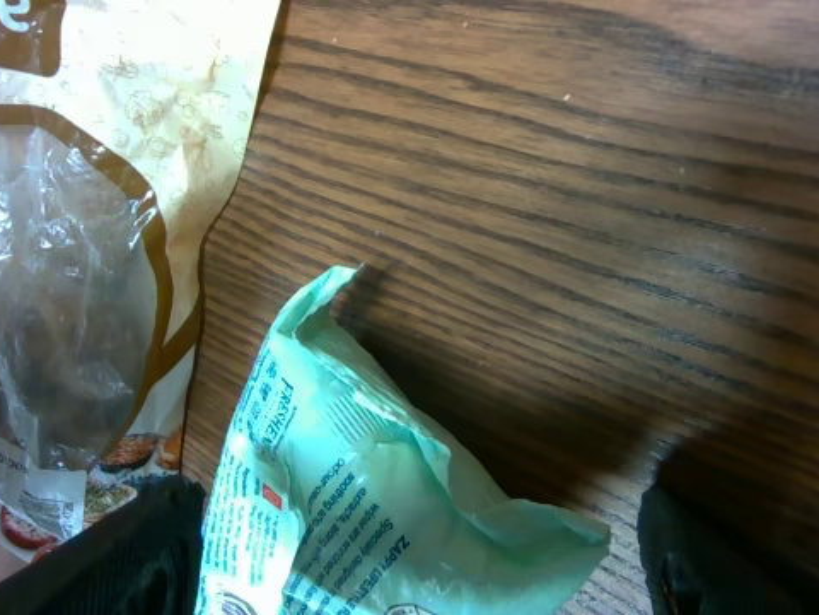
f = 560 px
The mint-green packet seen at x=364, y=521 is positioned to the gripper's left.
